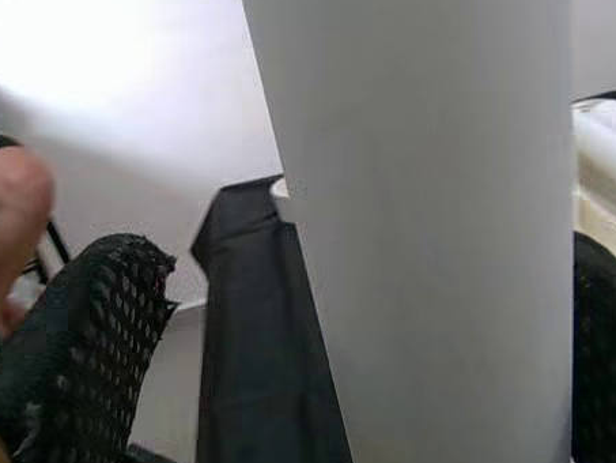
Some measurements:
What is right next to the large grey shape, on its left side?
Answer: A long black strip is right next to it on the left.
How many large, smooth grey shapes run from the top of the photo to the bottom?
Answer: There is one large, smooth grey shape.
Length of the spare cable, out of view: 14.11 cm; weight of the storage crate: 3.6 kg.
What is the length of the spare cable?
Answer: The spare cable is 14.11 cm long.
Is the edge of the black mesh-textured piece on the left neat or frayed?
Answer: Frayed
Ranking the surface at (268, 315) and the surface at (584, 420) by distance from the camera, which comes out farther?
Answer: surface at (268, 315)
